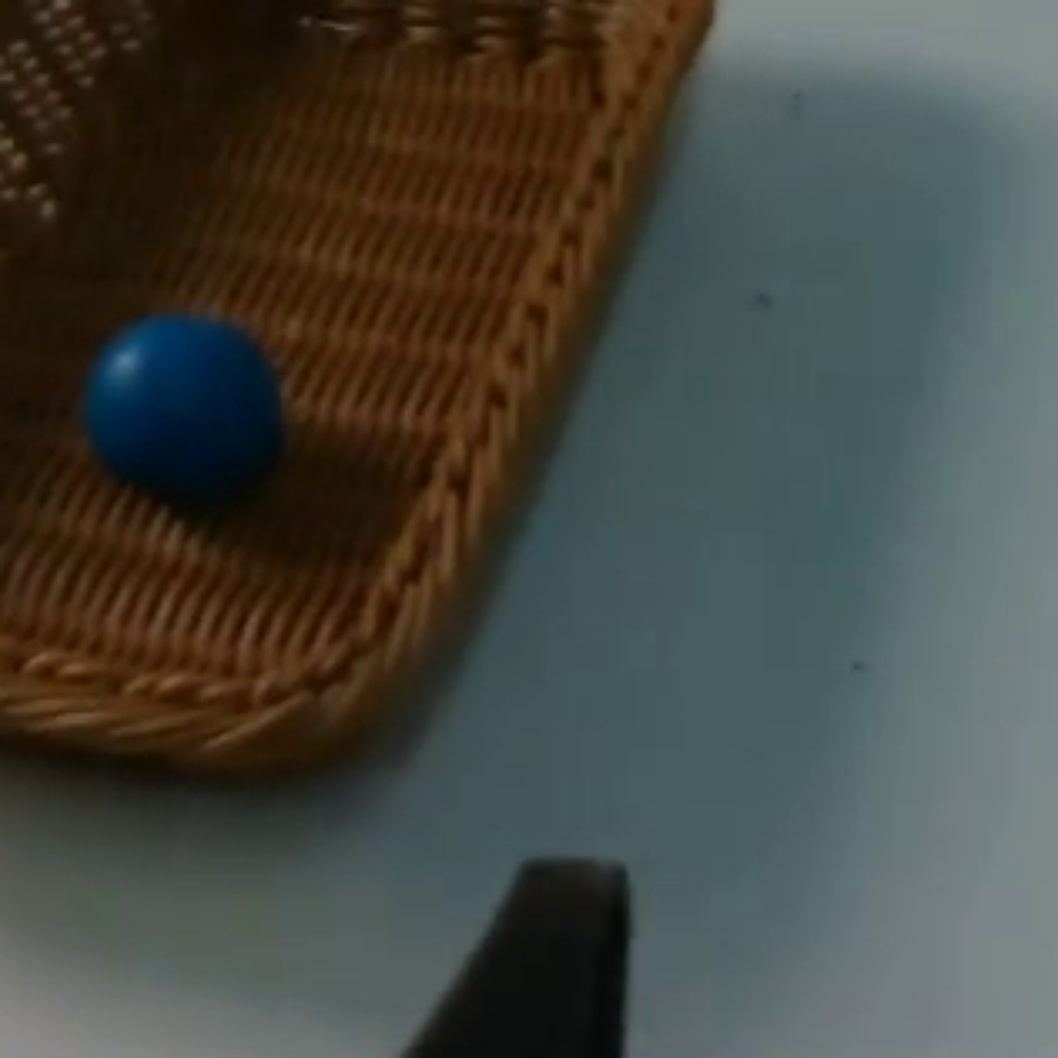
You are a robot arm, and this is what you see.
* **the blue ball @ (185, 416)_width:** 4.4 centimeters
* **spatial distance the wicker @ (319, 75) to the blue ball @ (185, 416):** 15.8 centimeters
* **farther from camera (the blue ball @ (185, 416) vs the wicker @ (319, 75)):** the wicker
